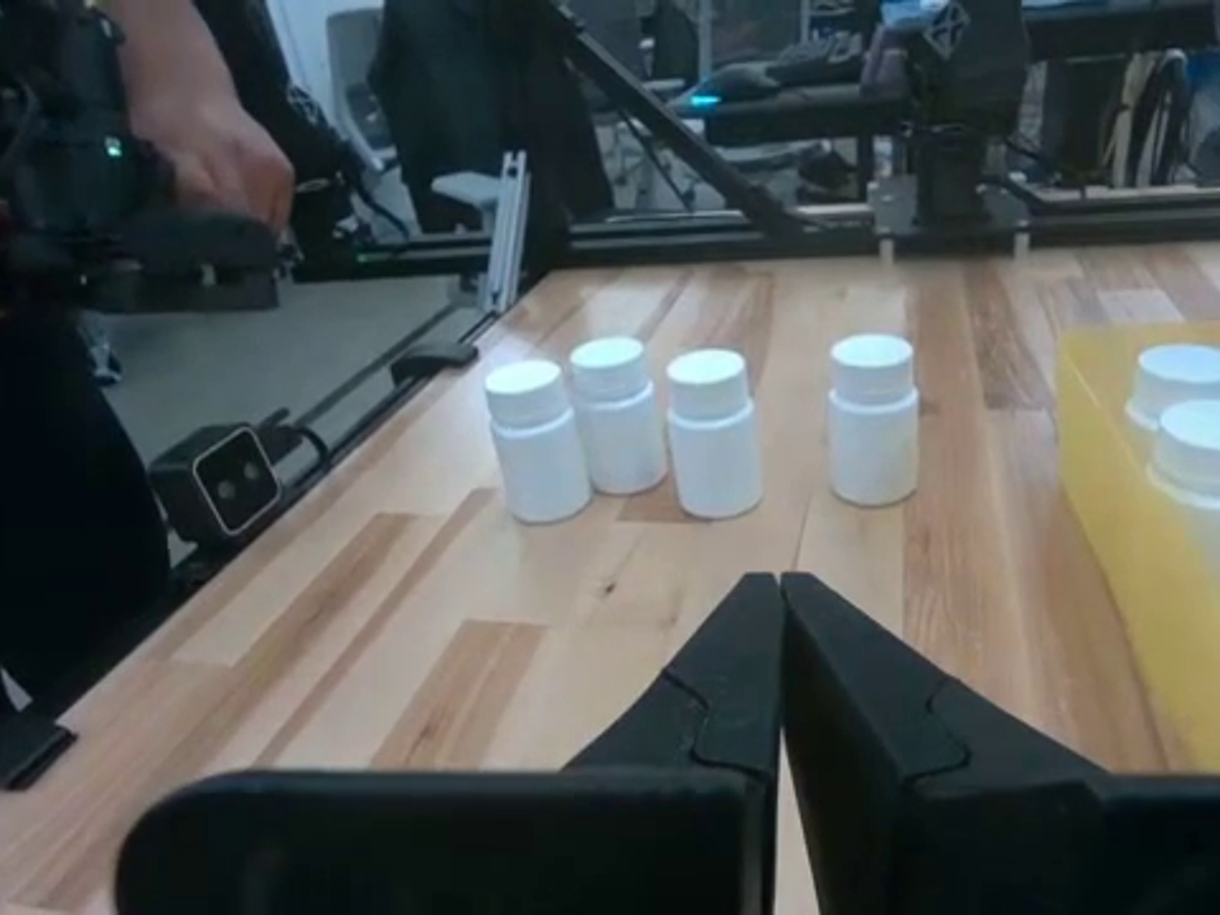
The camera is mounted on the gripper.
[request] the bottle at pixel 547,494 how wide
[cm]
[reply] 3.7 cm
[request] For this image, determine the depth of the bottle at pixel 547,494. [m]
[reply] 0.392 m
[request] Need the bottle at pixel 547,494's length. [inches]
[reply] 3.0 in
